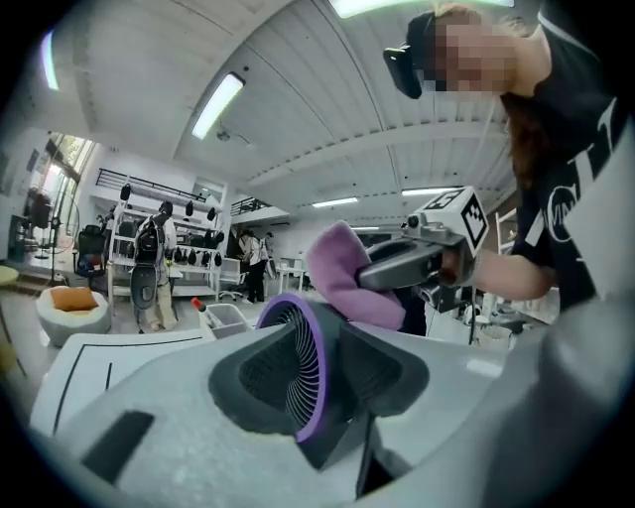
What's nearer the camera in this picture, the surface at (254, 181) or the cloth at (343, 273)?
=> The closer one is the cloth at (343, 273).
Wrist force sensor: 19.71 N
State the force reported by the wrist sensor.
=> 19.71 N
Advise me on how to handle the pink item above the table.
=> Grip it firmly by a fold and lift it slowly, since it is soft and can bend or slip.
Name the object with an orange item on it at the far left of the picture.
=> A round white seat
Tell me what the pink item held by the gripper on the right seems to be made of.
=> It seems to be made of soft fabric.
